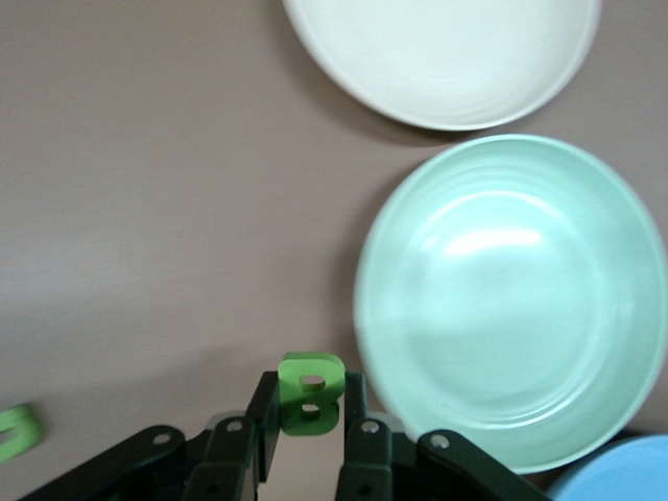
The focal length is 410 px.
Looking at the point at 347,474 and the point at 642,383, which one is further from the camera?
the point at 642,383

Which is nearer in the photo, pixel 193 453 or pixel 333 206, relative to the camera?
pixel 193 453

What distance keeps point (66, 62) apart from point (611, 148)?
34.9cm

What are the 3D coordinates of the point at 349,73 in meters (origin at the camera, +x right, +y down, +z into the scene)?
(0.007, -0.106, 0.235)

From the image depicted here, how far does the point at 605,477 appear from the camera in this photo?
0.843 feet

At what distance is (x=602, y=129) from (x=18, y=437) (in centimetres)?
40.2

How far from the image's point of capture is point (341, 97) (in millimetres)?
251

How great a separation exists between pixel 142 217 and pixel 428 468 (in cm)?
20.0

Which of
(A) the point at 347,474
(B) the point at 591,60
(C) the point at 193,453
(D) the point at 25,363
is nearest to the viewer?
(A) the point at 347,474

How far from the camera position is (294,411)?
149mm

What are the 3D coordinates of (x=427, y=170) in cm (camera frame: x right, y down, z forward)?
(5.1, -4.8, 22.9)

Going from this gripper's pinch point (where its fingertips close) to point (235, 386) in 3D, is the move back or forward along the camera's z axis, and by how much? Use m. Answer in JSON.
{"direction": "forward", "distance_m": 0.072}

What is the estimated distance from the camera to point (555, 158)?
24.7 cm

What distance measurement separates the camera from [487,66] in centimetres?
26.2

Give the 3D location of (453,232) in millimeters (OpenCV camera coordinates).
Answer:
(73, -14, 254)

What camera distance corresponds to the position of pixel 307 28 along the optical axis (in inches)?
8.93

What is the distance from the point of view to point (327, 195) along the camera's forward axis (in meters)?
0.25

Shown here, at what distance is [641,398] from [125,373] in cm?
30.6

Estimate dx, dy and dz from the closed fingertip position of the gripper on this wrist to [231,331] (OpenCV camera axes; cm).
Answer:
(-5.2, -1.8, 7.2)

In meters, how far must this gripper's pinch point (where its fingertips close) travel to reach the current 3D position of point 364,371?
0.09

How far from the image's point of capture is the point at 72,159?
0.23m

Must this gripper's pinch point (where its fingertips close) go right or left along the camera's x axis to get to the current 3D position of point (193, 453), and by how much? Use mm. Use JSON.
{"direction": "left", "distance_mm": 30}

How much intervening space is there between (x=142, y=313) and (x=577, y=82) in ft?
1.05

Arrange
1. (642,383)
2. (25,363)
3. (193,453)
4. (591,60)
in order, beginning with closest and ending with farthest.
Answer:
(193,453) → (25,363) → (642,383) → (591,60)

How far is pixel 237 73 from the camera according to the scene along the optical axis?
0.24 metres

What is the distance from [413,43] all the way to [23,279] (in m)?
0.27

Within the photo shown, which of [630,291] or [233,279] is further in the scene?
[630,291]
